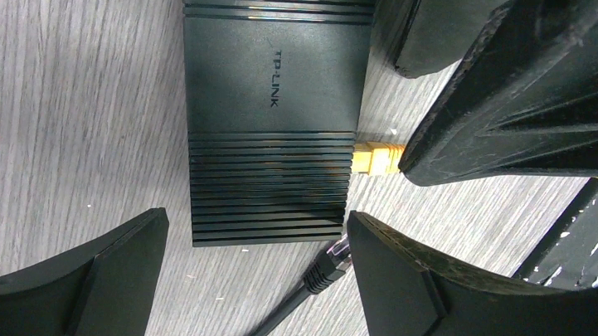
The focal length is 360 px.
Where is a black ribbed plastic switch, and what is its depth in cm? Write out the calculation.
Location: (272, 138)
Opposite edges: (187, 109), (360, 109)
Size in the image = 360 − 187 = 173 px
True size ≈ 6.4 cm
Depth = focal length × true size ÷ size in the image = 360 × 6.4 ÷ 173 = 13.3 cm
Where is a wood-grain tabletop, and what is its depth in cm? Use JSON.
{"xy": [35, 95], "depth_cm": 14.1}
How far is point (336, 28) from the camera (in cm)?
12.1
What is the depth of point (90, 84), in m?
0.14
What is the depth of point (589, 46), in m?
0.07
